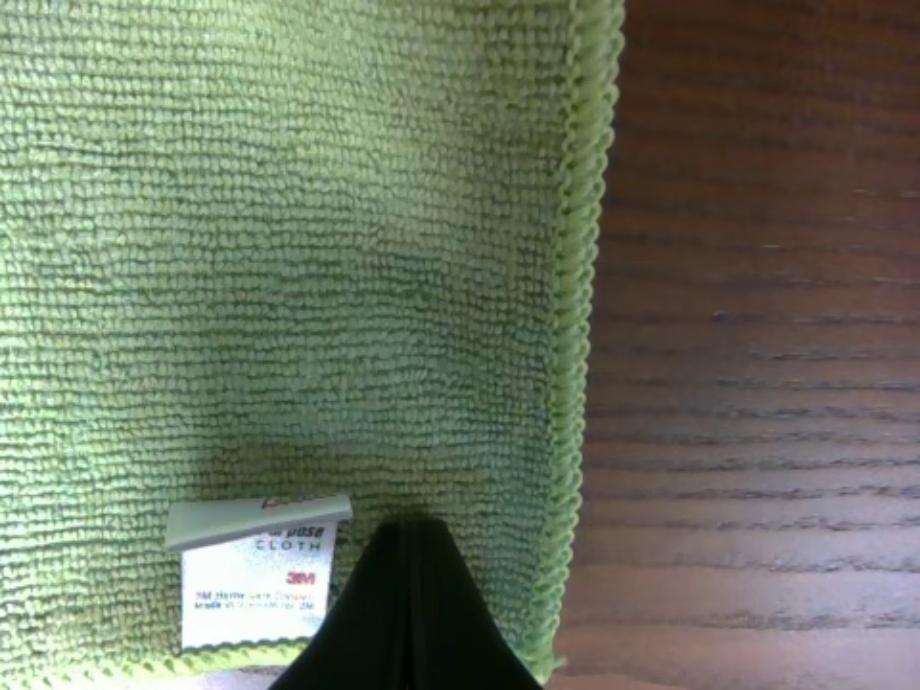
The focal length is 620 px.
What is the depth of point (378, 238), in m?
0.08
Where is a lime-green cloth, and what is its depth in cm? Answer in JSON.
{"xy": [194, 223], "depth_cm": 7.8}
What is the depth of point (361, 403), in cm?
8.6
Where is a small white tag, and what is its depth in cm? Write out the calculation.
Pixel: (253, 577)
Endpoints: (183, 592), (328, 578)
Size in the image = sqrt((328 - 183)^2 + (592 - 578)^2) = 146 px
Real size: about 2.0 cm
Distance = focal length * real size / size in the image = 620 * 2.0 / 146 = 8.5 cm
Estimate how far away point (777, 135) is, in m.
0.09
